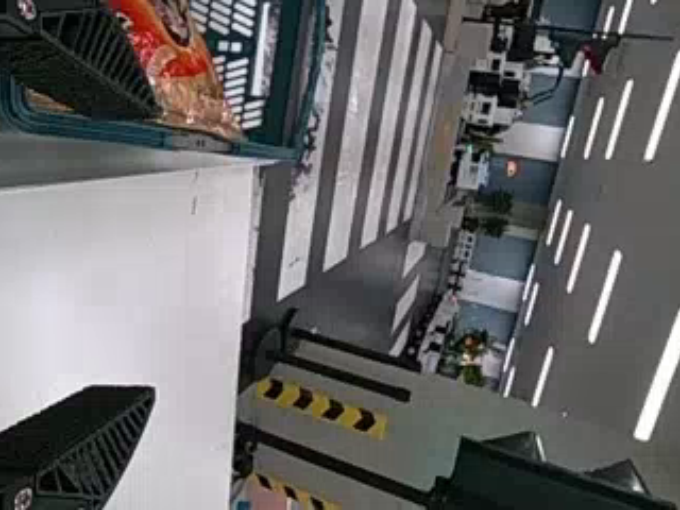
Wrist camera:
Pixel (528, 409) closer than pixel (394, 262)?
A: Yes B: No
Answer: A: Yes
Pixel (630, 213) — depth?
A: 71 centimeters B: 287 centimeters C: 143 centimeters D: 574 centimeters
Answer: D: 574 centimeters
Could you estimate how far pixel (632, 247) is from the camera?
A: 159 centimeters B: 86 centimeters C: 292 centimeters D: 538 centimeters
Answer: D: 538 centimeters
